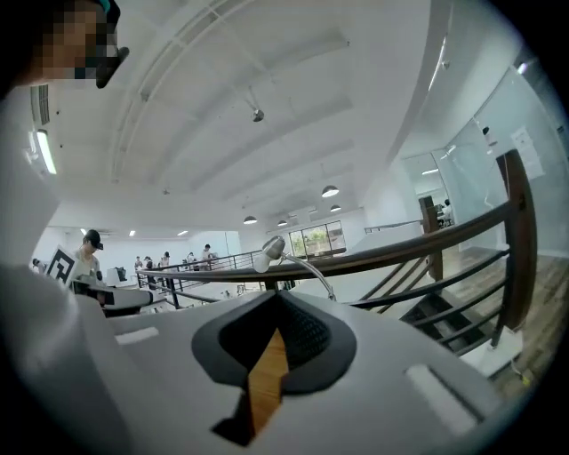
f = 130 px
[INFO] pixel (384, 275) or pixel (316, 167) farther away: pixel (316, 167)
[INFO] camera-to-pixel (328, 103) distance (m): 2.13
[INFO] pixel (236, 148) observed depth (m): 2.91
